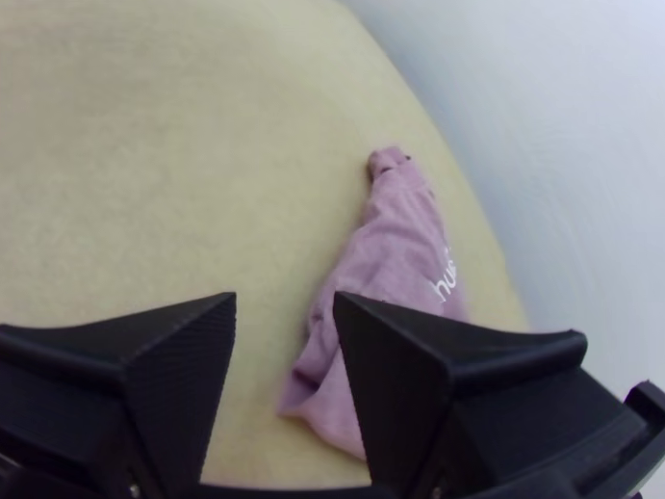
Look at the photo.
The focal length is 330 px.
### distance camera the spot at pixel (403, 134)
It's about 15.4 in away.

### how far away is the spot at pixel (508, 91) from the camera in this shot
I'd say 17.5 in.

### is the spot at pixel (177, 60) closer than 20 in to the camera
Yes

